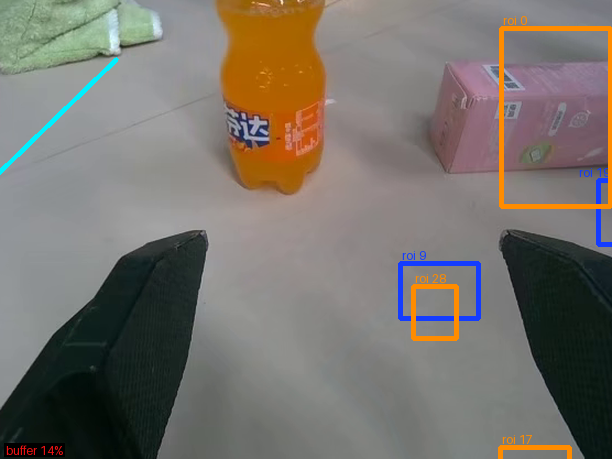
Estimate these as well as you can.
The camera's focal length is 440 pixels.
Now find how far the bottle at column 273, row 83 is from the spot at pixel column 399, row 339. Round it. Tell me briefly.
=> 14 cm or so.
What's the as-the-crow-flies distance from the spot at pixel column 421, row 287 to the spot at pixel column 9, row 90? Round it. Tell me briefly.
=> Around 37 cm, point to point.
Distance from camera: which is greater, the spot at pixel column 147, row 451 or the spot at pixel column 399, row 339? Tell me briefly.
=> The spot at pixel column 399, row 339, I'd say.
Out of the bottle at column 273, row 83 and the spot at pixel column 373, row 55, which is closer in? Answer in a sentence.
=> It's the bottle at column 273, row 83.
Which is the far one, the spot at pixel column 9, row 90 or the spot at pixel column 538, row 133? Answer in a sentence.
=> The spot at pixel column 9, row 90 is farther.
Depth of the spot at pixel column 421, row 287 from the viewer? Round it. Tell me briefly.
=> Roughly 22 cm.
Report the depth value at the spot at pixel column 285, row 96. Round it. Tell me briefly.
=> Approximately 22 cm.
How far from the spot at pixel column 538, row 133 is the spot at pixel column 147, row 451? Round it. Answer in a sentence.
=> I get 27 cm.
